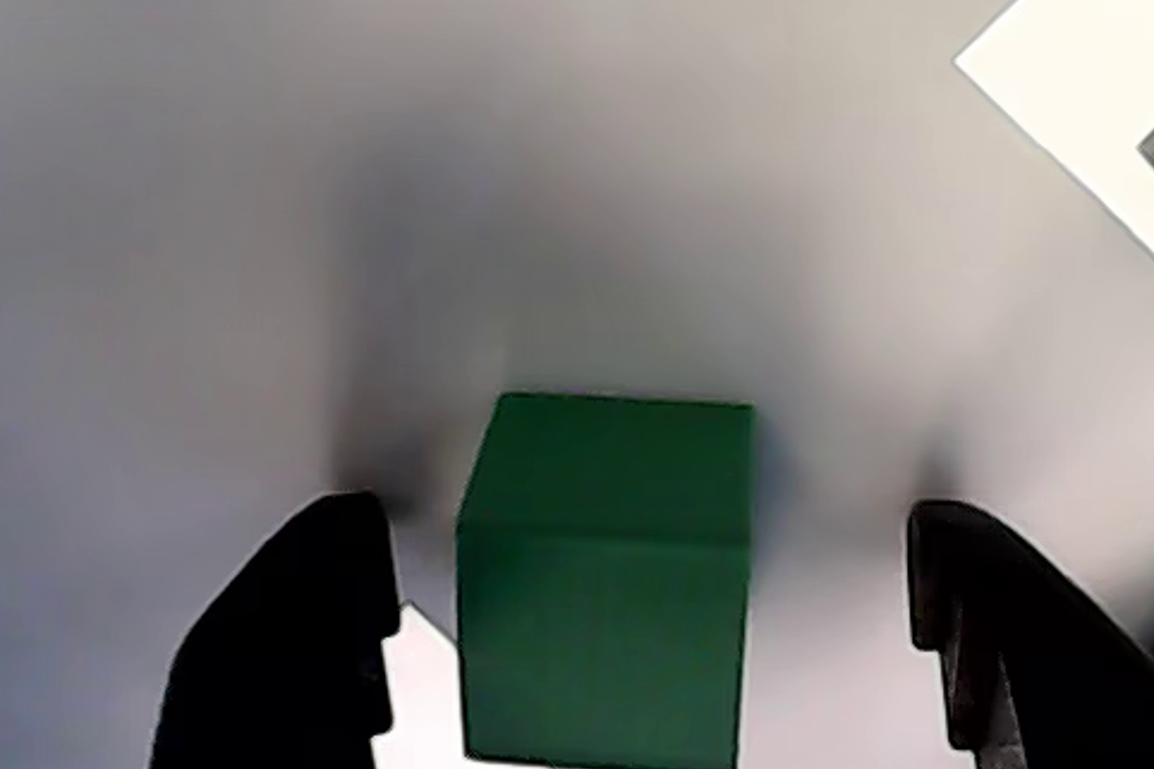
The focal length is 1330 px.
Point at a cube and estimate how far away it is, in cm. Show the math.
Position in the image: (604, 523)
Edges: (457, 575), (744, 591)
Span in pixels = √((744 − 457)² + (591 − 575)²) = 287 px
Actual span ≈ 2.0 cm
Distance = focal length × actual span / span in pixels = 1330 × 2.0 / 287 = 9.3 cm
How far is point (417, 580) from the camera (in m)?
0.112
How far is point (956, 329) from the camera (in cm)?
10.6
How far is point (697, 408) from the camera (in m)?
0.106
